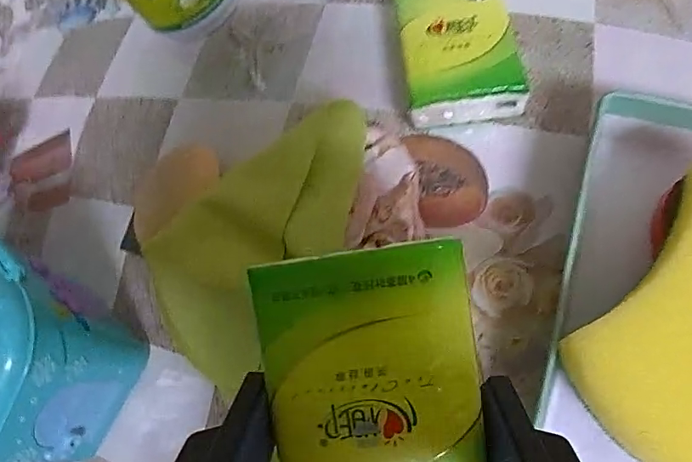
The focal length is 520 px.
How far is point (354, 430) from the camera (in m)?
0.104
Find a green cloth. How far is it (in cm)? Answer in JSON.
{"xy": [260, 219], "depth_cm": 18.5}
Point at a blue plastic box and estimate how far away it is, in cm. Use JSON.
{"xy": [5, 329], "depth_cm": 14.2}
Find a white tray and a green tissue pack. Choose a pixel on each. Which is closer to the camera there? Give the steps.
White tray: pixel (617, 124), depth ≈ 18.1 cm
Green tissue pack: pixel (371, 379), depth ≈ 10.5 cm
Depths: 10.5 < 18.1
Answer: green tissue pack
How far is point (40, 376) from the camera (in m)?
0.152
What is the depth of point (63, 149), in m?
0.269
